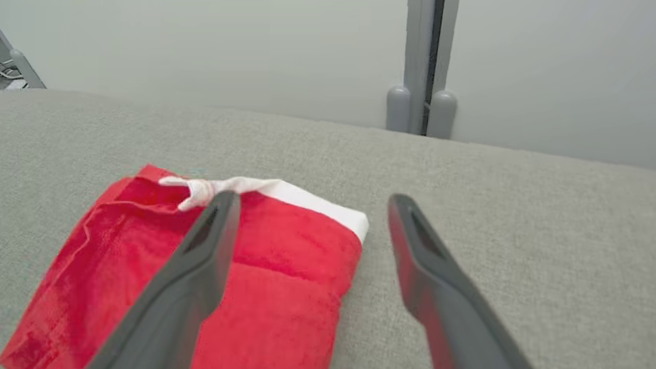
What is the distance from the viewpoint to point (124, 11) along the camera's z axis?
0.706m

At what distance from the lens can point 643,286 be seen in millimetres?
228

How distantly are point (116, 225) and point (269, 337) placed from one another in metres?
0.109

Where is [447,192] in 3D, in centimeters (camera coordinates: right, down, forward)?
(9.2, 0.6, 29.6)

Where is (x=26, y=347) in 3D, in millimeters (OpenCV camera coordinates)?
(-139, 75, 168)

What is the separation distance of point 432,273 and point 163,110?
0.434 meters

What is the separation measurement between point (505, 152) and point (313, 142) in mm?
174

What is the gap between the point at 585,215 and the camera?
0.272 metres

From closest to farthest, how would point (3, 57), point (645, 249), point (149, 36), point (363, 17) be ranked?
1. point (645, 249)
2. point (363, 17)
3. point (149, 36)
4. point (3, 57)

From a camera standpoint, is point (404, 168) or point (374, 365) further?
point (404, 168)

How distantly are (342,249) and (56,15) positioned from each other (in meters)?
0.905

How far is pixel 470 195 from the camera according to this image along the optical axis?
0.294 m

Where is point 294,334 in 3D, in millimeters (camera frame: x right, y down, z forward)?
(-16, 71, 180)

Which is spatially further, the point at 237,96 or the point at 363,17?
the point at 237,96

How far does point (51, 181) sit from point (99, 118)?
0.117m

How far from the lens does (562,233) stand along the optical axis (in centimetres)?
26.0

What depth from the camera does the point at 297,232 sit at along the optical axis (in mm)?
221

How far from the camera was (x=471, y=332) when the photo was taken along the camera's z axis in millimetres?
68

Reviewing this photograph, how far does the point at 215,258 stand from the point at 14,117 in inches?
20.90

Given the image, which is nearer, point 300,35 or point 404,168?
point 404,168

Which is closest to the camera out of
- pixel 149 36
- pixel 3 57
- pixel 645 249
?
pixel 645 249

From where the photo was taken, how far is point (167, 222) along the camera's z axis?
0.700 ft

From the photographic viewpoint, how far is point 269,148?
1.171 feet
